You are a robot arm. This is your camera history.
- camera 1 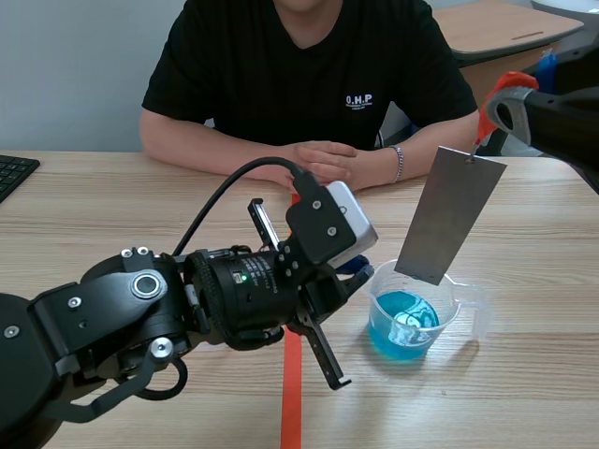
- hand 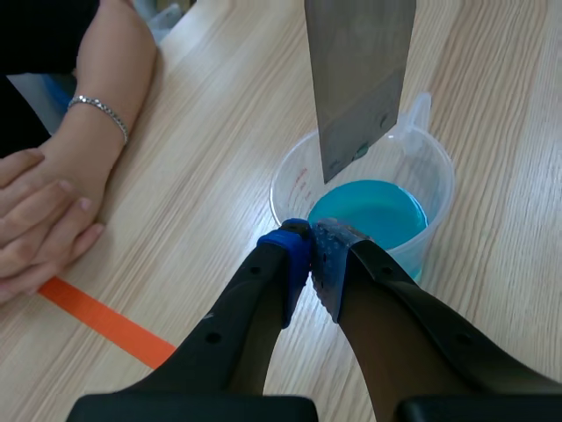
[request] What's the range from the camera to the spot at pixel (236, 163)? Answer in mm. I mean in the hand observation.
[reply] approximately 331 mm
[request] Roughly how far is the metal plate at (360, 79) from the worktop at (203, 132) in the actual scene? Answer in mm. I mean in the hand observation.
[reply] approximately 279 mm
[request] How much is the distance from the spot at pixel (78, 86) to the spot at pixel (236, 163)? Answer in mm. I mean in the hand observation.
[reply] approximately 207 mm
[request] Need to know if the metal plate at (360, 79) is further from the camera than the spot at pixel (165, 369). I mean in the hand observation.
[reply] yes
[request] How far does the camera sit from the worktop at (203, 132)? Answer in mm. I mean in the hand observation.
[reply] approximately 368 mm
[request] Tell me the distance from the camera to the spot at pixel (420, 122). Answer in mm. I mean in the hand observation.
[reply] approximately 292 mm
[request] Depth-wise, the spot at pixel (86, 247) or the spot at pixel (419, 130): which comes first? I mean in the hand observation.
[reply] the spot at pixel (419, 130)
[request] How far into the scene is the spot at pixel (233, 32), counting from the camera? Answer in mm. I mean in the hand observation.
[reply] approximately 458 mm
